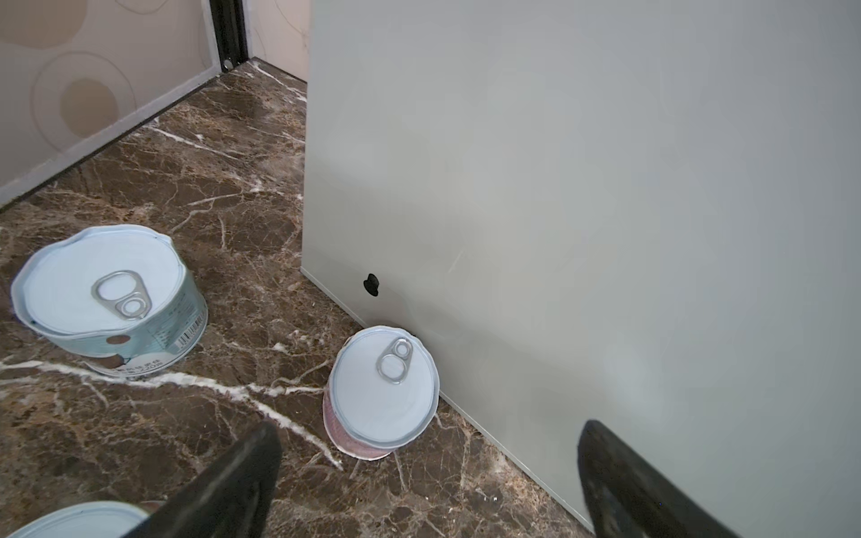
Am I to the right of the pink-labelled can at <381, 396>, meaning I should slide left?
yes
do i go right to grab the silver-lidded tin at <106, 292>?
no
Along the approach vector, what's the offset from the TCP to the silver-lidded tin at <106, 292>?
Ignoring sideways offset, the silver-lidded tin at <106, 292> is ahead of the fingertips along the tool axis by 0.091 m.
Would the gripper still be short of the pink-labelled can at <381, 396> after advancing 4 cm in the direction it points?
yes
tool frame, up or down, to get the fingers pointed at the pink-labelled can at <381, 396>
In gripper coordinates, pointing straight at the pink-labelled can at <381, 396> requires the gripper to move down.
